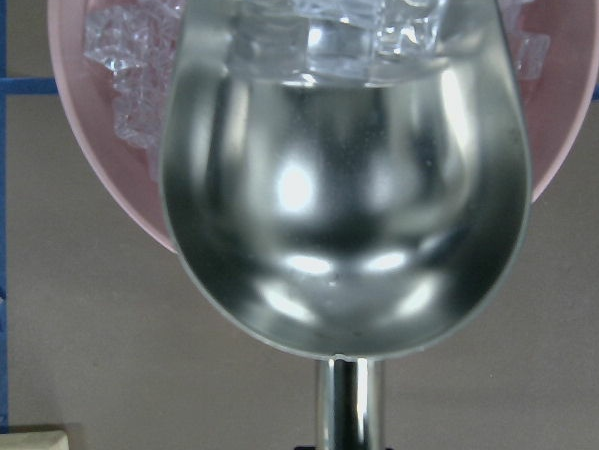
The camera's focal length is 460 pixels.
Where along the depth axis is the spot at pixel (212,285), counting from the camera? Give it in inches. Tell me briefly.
Around 5.2 inches.
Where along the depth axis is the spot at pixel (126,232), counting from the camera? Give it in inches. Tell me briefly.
Around 10.9 inches.
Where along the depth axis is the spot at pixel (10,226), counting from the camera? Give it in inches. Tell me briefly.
Around 11.0 inches.
